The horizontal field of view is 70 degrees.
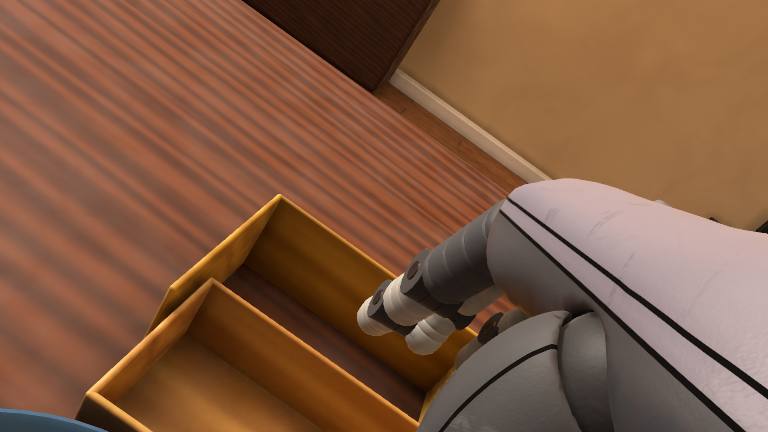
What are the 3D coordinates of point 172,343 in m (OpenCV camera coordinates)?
(-0.095, 0.057, 0.245)

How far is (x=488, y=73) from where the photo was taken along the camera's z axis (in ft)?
10.41

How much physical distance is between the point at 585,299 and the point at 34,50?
1.346ft

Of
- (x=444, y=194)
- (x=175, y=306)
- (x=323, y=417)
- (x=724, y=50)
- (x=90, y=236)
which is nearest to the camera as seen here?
(x=175, y=306)

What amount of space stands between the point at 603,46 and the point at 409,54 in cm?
107.8

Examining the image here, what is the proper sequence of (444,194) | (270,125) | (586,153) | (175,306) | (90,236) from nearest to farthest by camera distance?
(175,306) → (90,236) → (270,125) → (444,194) → (586,153)

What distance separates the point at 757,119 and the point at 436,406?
3.48 metres

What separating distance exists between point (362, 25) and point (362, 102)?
2369 millimetres

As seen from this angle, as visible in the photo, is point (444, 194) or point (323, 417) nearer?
point (323, 417)

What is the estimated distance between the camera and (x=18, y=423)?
15.6cm

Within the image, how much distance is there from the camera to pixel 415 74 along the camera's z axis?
10.786ft

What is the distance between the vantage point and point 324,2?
9.283 feet

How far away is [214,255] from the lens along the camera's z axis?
0.784 ft

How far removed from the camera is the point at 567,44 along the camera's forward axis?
9.840 feet

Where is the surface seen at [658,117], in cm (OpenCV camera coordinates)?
(152.1, -54.6, 302.7)

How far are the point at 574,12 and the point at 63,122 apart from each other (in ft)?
9.99

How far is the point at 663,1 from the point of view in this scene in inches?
110.19

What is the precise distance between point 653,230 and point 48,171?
31.2 cm

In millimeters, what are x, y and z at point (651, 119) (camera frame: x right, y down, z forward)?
(1489, -537, 3041)

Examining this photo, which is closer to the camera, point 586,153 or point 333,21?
point 333,21

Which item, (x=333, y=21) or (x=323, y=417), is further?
(x=333, y=21)

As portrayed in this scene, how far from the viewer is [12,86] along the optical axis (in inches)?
13.01

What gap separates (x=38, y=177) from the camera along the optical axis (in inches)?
11.41
